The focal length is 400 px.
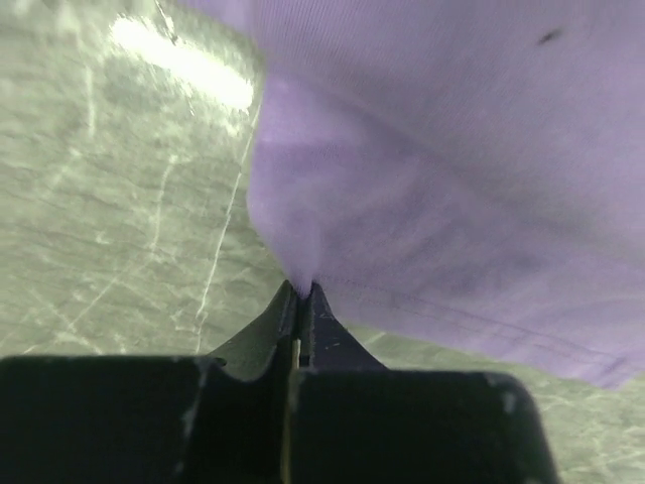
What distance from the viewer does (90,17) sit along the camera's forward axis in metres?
0.103

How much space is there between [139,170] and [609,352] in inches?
8.15

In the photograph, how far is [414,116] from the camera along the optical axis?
113 millimetres

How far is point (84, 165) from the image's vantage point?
12.7 centimetres

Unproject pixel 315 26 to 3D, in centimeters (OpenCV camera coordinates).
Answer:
(-0.1, -5.4, 9.8)

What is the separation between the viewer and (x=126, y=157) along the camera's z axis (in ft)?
0.412

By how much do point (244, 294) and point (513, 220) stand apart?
10.4cm

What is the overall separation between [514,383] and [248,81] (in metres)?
0.105

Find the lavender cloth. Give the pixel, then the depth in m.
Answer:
(302, 272), 0.151 m

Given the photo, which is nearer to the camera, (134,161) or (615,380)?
(134,161)

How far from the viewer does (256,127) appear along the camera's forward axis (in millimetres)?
119

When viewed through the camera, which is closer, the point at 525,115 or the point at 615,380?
the point at 525,115

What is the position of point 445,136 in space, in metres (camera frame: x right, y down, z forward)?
(0.037, -0.032, 0.116)

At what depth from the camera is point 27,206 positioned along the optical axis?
136mm

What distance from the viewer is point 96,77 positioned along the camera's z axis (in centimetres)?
11.2

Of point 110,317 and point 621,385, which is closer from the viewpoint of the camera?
point 110,317

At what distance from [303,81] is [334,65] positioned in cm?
1.0

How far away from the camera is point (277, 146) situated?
0.398 ft
